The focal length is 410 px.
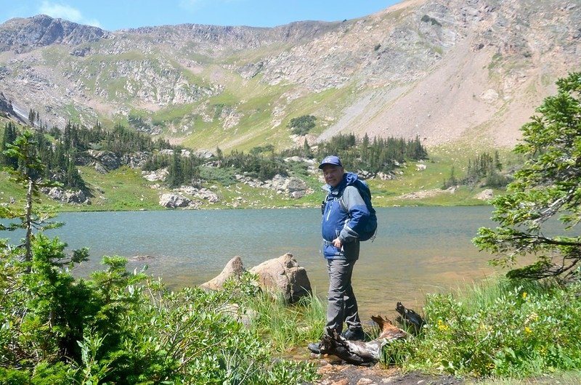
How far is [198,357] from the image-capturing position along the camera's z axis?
177 inches

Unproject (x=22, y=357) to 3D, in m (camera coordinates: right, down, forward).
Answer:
(-2.49, 1.53, 3.83)

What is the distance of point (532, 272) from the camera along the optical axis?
8.77 metres

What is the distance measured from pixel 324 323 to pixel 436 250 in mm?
24652

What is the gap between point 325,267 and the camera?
2362cm

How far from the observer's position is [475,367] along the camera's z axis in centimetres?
528

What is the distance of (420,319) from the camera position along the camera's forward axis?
8203 mm

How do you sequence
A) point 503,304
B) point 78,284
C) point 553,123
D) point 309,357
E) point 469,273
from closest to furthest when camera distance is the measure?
point 78,284 → point 503,304 → point 309,357 → point 553,123 → point 469,273

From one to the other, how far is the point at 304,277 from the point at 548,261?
7327 mm

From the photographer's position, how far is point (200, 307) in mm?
5141

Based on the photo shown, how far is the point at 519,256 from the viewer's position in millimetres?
24484

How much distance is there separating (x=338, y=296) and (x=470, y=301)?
3.09 meters

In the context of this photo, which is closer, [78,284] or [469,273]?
[78,284]

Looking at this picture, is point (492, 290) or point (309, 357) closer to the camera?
point (309, 357)

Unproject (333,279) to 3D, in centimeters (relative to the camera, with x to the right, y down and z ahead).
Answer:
(83, 166, 788)

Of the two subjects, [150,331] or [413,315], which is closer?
[150,331]

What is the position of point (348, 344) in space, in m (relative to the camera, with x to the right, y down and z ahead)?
(0.98, 2.54, 6.88)

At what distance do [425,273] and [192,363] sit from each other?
18751 mm

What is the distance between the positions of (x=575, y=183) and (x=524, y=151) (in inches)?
48.4

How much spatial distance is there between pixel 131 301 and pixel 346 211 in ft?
14.4

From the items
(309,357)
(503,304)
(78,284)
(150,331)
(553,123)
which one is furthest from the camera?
(553,123)

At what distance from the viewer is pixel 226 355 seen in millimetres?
4977

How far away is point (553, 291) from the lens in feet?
24.9
